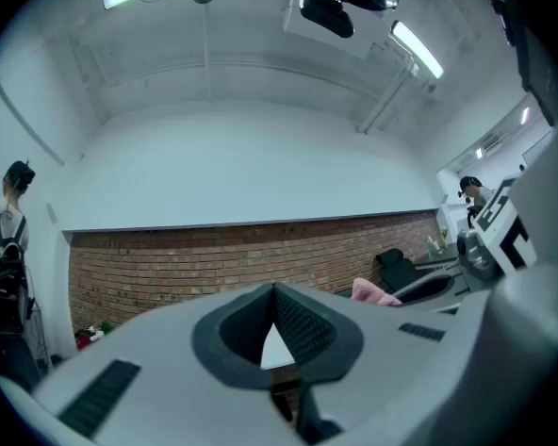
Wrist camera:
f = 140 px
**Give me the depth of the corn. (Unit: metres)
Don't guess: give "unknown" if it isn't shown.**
unknown

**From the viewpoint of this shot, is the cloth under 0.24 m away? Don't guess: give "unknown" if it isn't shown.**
Yes

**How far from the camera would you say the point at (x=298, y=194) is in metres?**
1.16 m

